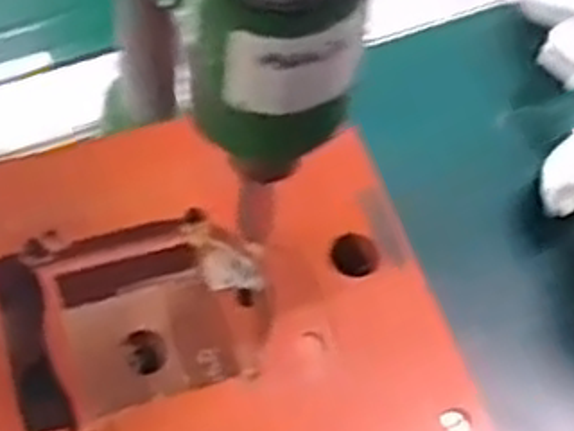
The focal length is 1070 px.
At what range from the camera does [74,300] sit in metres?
0.375

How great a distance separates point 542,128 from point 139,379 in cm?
22.8

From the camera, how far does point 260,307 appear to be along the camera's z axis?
0.366 meters

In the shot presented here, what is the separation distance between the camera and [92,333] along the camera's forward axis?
1.235 feet

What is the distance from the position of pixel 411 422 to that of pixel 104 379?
10.9 centimetres

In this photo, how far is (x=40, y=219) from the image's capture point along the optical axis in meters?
0.370

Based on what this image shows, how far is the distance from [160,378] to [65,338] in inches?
1.44

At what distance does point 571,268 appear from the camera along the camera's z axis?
1.507 ft

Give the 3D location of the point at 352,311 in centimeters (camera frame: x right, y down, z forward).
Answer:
(2.2, 3.2, 35.9)

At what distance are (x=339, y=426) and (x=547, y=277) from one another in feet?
0.526

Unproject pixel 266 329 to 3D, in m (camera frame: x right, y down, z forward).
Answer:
(-0.007, 0.039, 0.360)

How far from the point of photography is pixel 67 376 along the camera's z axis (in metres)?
0.369

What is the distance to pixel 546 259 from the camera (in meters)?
0.463

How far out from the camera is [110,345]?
0.378 metres

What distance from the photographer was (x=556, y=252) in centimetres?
46.0

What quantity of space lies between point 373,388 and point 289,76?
0.137m

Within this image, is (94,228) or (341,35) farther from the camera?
(94,228)

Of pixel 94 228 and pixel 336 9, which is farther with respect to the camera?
pixel 94 228

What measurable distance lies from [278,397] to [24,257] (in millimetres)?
101

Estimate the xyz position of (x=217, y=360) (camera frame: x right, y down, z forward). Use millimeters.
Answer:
(-24, 51, 372)
